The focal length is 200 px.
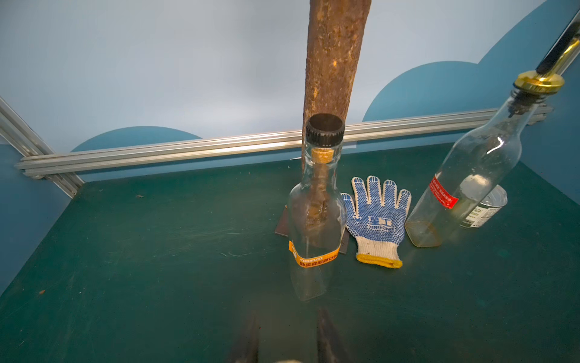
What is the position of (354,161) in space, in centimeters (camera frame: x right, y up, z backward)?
(17.8, 8.6, -52.4)

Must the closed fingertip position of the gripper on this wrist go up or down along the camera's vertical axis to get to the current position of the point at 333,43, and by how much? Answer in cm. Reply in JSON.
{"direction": "up", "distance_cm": 18.5}

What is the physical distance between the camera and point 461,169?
265 millimetres

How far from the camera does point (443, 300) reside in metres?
0.314

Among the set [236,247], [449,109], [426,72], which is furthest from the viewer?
[449,109]

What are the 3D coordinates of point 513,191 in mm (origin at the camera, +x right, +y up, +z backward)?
(497, 13, -444)

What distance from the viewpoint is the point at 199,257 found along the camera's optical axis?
0.375 metres

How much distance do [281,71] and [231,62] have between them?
0.101 meters

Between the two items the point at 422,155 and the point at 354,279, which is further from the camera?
the point at 422,155

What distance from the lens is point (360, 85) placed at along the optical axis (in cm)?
46.6

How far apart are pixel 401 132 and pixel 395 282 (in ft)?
1.086

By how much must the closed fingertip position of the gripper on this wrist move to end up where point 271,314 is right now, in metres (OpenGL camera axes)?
(-0.022, -0.117, -0.216)

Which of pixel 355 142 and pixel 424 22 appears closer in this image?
pixel 424 22

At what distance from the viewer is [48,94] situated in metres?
0.407

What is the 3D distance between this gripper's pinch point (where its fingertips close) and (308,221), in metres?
0.104

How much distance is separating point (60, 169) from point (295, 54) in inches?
22.35

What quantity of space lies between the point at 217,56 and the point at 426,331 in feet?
1.846

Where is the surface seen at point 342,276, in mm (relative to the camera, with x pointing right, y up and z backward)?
(96, -124, -343)

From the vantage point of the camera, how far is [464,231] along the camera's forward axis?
0.387m

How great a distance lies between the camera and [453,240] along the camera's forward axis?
0.377 metres

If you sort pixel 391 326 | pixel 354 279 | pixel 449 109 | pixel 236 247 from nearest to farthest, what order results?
pixel 391 326, pixel 354 279, pixel 236 247, pixel 449 109

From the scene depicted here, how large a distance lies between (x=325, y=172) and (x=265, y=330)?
247 millimetres

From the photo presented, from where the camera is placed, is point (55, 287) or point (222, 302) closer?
point (222, 302)

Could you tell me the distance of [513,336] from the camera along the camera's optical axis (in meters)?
0.283

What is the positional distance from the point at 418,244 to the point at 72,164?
736 mm

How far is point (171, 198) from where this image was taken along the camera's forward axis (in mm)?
470

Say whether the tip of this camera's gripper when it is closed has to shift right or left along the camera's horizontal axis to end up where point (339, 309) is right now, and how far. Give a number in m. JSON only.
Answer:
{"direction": "right", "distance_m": 0.082}
